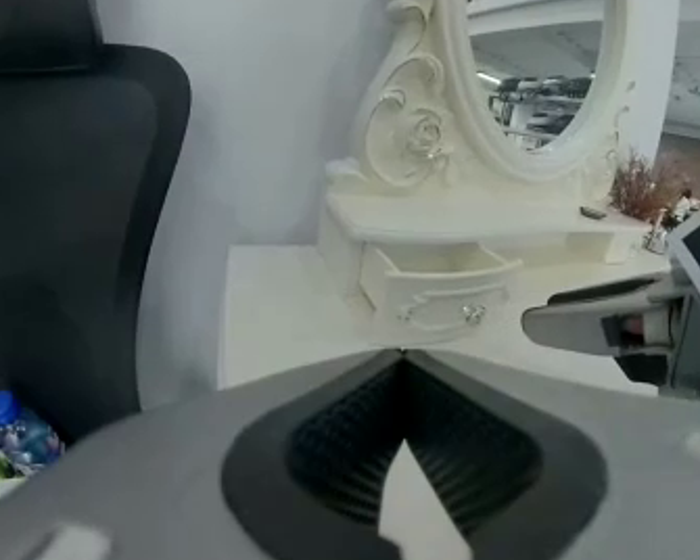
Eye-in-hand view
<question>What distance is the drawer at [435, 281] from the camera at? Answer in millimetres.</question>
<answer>281 millimetres</answer>
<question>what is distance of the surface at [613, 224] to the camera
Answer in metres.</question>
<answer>0.498 metres</answer>
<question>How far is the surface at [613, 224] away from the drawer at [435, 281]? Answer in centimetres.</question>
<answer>50.3 centimetres</answer>
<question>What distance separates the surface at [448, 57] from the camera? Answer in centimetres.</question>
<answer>33.0 centimetres</answer>
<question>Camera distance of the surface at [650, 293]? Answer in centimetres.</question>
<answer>14.0 centimetres</answer>
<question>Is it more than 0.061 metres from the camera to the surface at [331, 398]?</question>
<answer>yes</answer>
